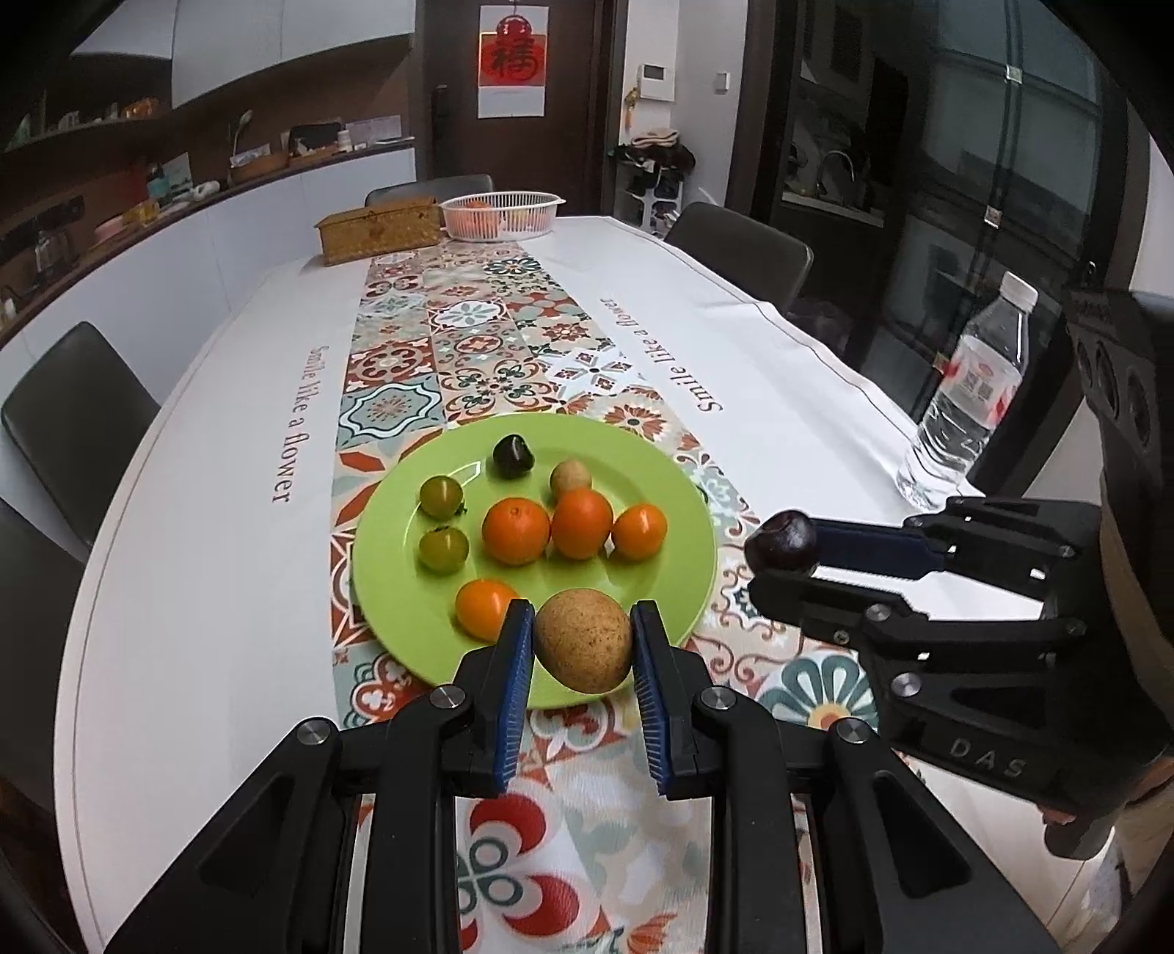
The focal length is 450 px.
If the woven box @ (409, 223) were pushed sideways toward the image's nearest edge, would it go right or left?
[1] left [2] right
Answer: 1
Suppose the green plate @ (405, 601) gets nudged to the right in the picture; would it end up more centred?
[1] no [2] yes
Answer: 2
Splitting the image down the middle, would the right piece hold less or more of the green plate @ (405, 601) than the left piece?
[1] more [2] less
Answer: 2
